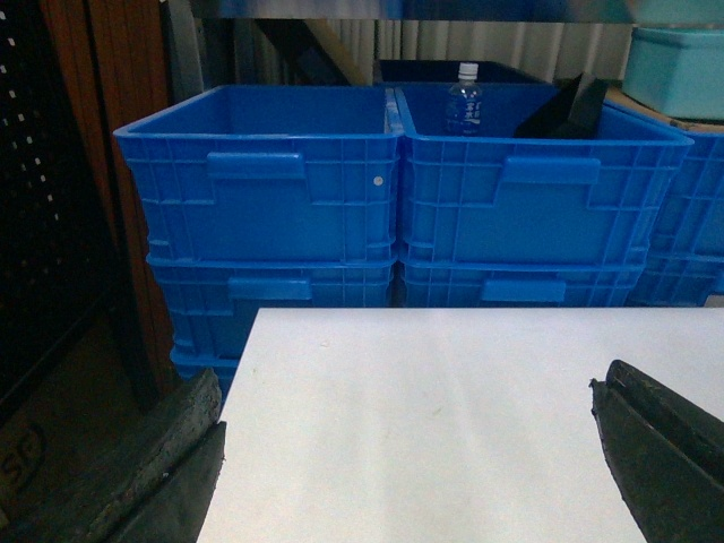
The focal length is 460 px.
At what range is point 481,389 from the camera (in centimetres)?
46.1

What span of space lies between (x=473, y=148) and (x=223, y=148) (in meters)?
0.269

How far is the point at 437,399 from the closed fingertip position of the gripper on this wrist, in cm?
36.3

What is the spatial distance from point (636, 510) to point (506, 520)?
285 mm

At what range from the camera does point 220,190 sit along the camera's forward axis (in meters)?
0.515

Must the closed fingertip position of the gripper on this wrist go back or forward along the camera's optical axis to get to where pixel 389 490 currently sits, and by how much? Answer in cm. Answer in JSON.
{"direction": "forward", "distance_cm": 26.0}

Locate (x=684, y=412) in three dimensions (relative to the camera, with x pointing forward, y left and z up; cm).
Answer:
(8.0, -5.5, -2.3)

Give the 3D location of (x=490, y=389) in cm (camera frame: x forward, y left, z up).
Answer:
(46.1, -11.8, -10.8)

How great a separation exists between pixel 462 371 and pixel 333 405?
141 millimetres

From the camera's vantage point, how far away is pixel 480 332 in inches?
21.29

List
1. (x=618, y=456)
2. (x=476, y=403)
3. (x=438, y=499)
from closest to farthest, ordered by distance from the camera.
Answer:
(x=618, y=456) → (x=438, y=499) → (x=476, y=403)

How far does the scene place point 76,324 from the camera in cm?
90.1

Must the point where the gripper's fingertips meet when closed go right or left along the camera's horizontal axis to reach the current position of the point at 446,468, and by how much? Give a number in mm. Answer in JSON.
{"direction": "right", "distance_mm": 52}

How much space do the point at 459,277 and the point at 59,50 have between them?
32.09 inches

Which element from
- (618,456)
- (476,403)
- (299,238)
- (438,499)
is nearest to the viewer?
(618,456)

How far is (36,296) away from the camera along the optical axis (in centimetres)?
81.1

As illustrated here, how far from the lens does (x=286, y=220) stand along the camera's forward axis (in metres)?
0.536

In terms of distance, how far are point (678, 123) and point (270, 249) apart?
0.532 meters

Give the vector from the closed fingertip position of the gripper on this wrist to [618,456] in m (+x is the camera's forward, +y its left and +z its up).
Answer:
(-0.005, -0.043, -0.014)

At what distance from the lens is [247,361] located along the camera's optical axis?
1.619ft

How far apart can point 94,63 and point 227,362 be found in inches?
24.31

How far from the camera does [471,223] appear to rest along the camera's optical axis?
54.9 cm

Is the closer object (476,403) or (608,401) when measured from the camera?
(608,401)

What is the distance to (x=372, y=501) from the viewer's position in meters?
0.351

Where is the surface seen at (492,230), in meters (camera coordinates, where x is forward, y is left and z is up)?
(0.552, -0.144, 0.063)

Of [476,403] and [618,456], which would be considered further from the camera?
[476,403]

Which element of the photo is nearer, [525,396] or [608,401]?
[608,401]
